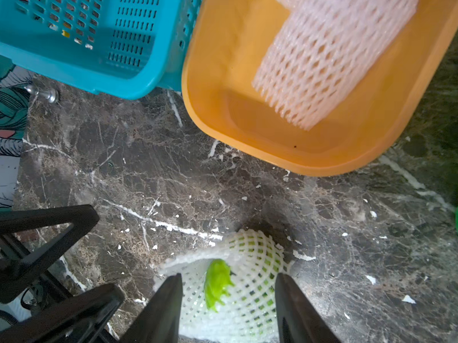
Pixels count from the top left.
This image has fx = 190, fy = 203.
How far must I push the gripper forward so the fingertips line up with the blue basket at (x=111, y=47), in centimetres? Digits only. 27.4
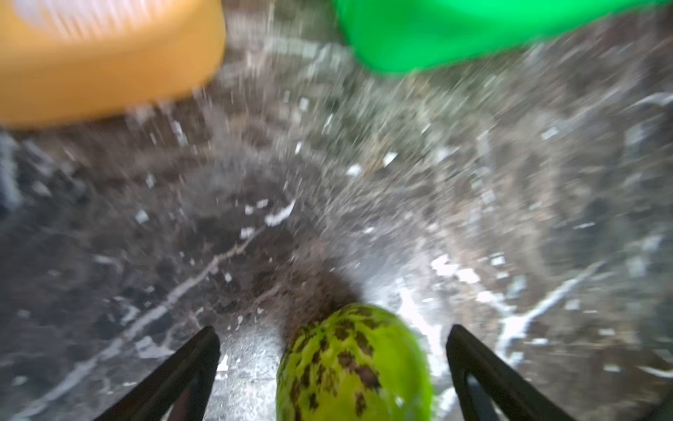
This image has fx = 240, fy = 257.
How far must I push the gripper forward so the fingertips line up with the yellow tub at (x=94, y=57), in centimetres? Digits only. 3.9
